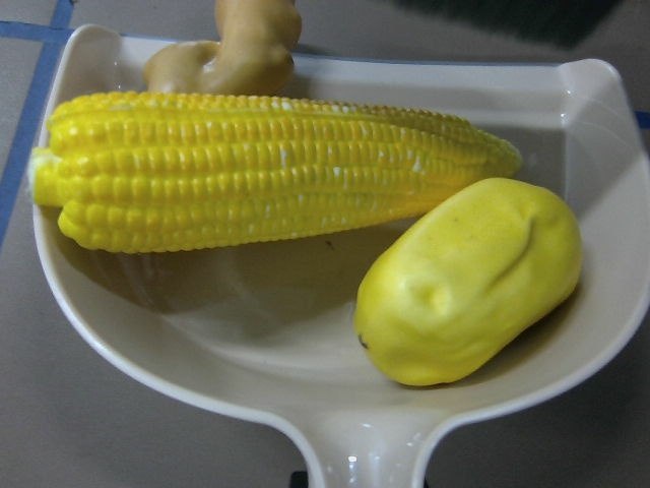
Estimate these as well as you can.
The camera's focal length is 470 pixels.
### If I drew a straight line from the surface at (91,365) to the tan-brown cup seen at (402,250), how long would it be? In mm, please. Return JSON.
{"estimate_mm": null}

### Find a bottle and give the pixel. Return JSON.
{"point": null}

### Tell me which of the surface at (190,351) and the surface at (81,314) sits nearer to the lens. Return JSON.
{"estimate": "surface at (81,314)"}

